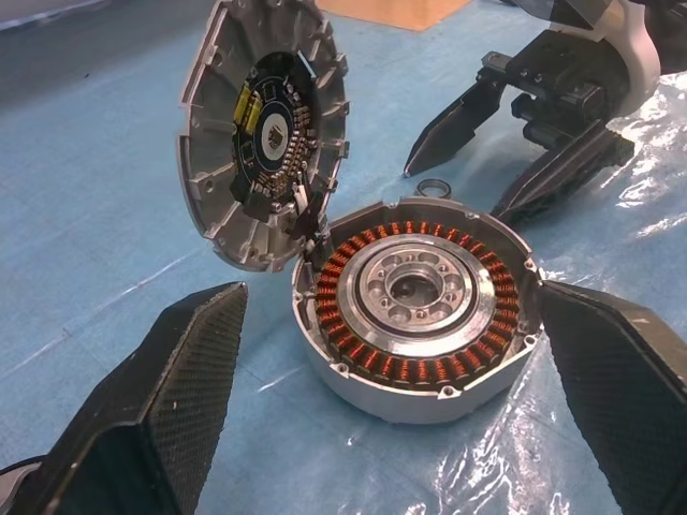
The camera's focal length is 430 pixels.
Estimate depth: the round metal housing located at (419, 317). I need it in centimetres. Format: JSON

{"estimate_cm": 15.5}

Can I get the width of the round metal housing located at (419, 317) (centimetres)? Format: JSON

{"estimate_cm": 8.7}

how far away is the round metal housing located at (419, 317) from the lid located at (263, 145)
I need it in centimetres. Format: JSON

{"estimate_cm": 8.1}

